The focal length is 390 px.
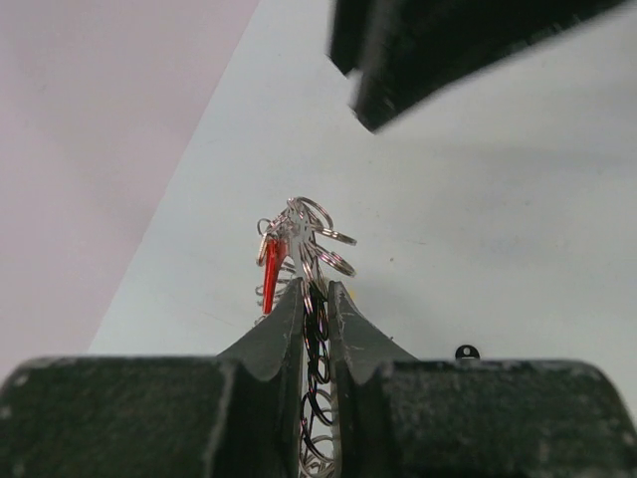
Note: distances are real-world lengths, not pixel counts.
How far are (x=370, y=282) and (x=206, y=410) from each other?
40.7 cm

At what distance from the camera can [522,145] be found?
0.40 m

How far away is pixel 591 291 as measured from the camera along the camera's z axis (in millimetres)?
325

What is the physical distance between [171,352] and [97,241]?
0.753 feet

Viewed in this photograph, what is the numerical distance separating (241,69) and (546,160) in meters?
0.54

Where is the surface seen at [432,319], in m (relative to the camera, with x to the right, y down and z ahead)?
(0.109, 0.076, 0.383)

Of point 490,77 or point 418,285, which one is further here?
point 490,77

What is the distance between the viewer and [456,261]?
1.281ft

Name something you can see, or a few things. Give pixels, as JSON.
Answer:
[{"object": "keyring", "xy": [304, 250]}, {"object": "red-headed key", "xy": [271, 274]}]

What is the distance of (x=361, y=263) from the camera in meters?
0.45

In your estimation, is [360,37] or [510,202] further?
[510,202]

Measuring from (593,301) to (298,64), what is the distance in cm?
52.5

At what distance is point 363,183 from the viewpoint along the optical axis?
1.579 feet

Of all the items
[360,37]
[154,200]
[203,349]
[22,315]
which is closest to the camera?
[360,37]

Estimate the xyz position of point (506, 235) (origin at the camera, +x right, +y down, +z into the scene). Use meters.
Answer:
(0.178, -0.006, 0.375)

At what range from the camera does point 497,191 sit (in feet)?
1.29

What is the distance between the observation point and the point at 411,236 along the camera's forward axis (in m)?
0.42

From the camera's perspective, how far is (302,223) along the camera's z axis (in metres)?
0.20
